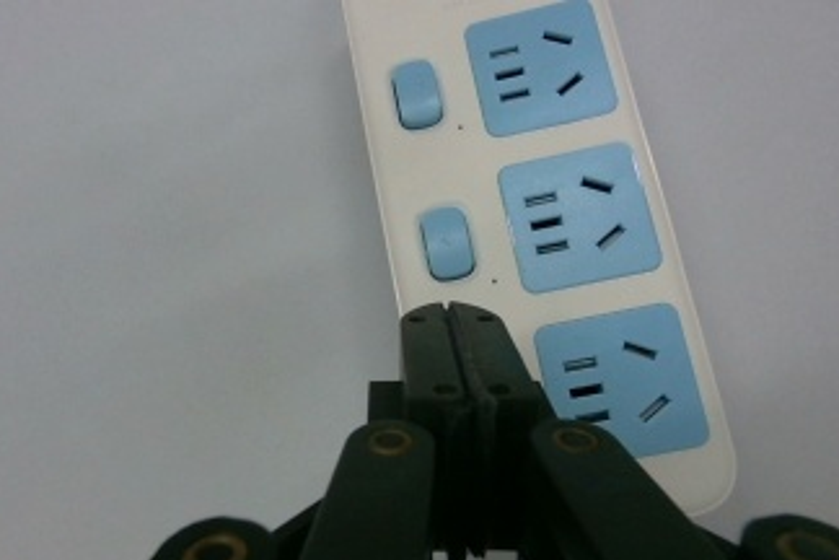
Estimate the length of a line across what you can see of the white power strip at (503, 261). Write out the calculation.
Real size ≈ 6.9 cm
Opposite edges: (397, 292), (669, 215)
Apparent size = √((669 − 397)² + (292 − 215)²) = 283 px
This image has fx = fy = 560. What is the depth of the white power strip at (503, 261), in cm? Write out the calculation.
Distance from the camera = focal length × real size ÷ apparent size = 560 × 6.9 ÷ 283 = 13.7 cm
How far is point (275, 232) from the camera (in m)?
0.181
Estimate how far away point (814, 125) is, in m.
0.167
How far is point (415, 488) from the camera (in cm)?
6.4
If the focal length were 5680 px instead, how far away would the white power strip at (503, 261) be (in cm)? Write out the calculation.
Distance from the camera = focal length × real size ÷ apparent size = 5680 × 6.9 ÷ 283 = 138.5 cm
